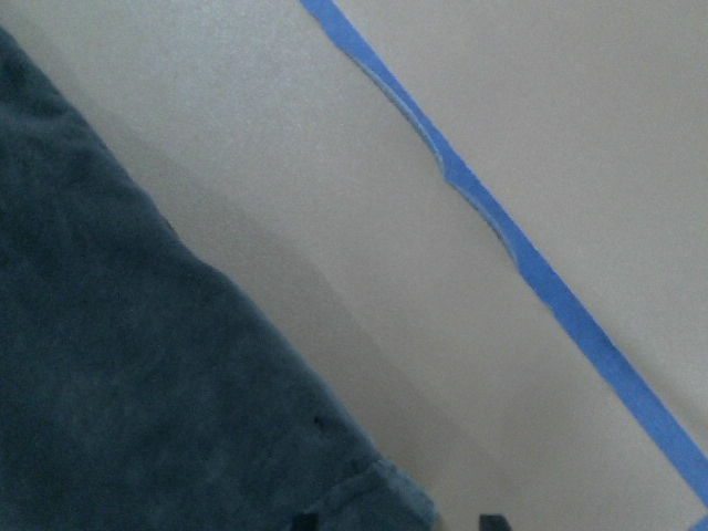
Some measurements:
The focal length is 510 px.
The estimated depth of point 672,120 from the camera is 7.1 inches.
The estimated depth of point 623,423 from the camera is 6.6 inches.
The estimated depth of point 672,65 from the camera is 7.2 inches.
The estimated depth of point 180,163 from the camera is 7.3 inches.
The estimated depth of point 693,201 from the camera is 6.9 inches.
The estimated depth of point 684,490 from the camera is 6.4 inches.
